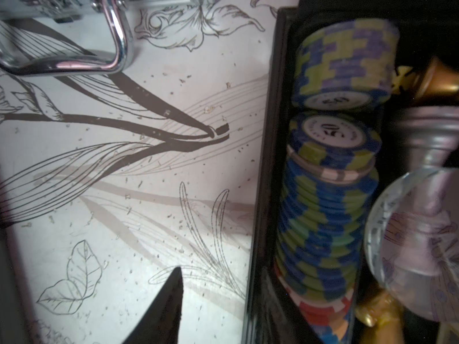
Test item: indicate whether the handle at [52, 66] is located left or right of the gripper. left
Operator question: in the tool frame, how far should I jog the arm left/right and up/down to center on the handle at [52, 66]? left: 0.117 m / up: 0.088 m
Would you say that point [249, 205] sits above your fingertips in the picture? yes
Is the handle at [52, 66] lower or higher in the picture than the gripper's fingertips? higher
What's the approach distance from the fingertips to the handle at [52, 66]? around 0.084 m
